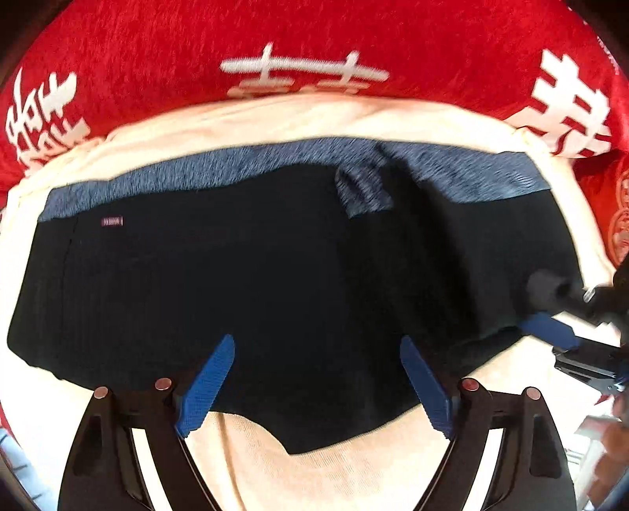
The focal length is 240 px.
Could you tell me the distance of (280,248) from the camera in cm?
18.6

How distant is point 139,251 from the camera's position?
17.6 cm

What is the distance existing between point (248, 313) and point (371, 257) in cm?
10.2

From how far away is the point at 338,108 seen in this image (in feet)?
0.812

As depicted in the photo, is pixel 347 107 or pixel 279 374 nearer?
pixel 279 374

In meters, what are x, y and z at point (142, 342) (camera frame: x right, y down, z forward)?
(-0.139, 0.062, 0.155)

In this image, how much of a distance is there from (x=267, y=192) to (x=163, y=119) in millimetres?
167

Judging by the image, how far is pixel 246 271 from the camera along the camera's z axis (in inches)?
7.06

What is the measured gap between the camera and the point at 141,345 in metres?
0.154

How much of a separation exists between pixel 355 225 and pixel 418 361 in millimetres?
129

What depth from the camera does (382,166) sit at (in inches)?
8.36

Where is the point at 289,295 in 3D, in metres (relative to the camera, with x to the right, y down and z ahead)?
(-0.018, 0.022, 0.176)

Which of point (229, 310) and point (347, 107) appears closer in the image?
point (229, 310)

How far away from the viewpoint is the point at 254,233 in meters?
0.188

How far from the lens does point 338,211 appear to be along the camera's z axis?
0.200 meters

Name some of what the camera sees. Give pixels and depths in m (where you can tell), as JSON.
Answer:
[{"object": "cream cloth", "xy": [315, 472]}, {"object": "blue-grey ribbed waistband", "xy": [236, 165], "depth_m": 0.206}, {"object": "dark navy pants", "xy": [244, 283], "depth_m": 0.176}]

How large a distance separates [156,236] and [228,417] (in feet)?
0.524
